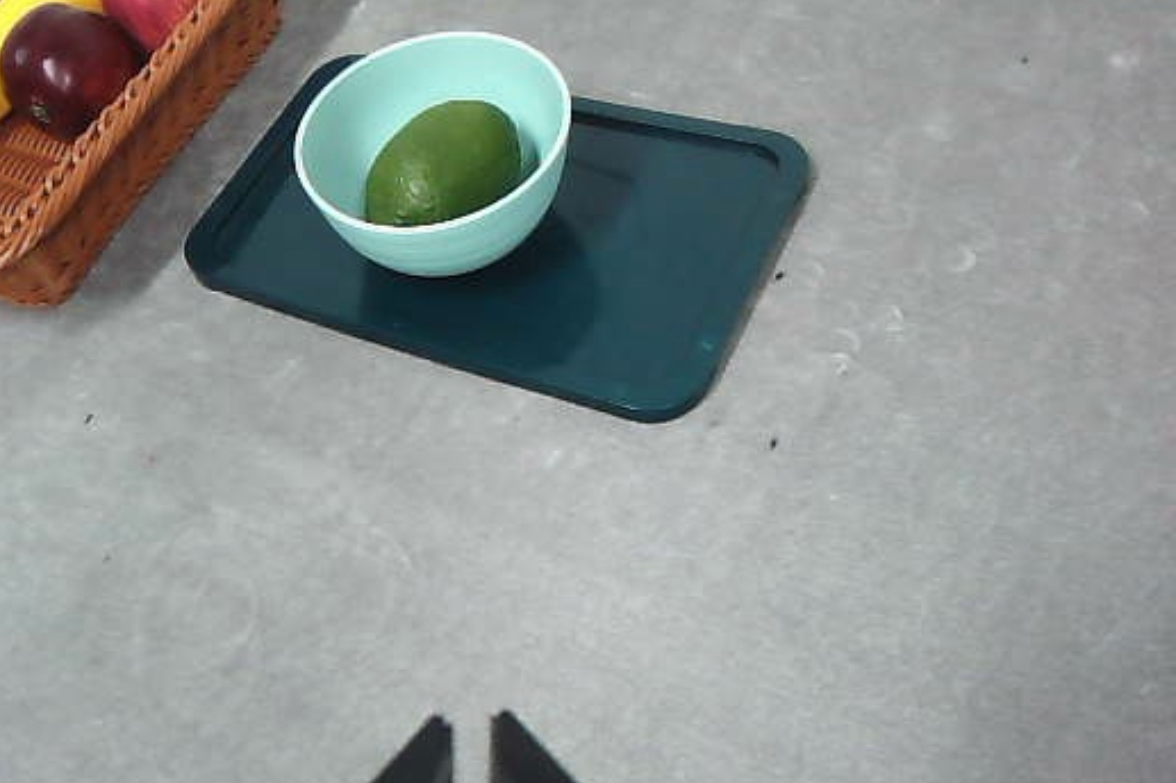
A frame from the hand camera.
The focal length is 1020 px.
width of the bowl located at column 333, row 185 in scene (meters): 0.114
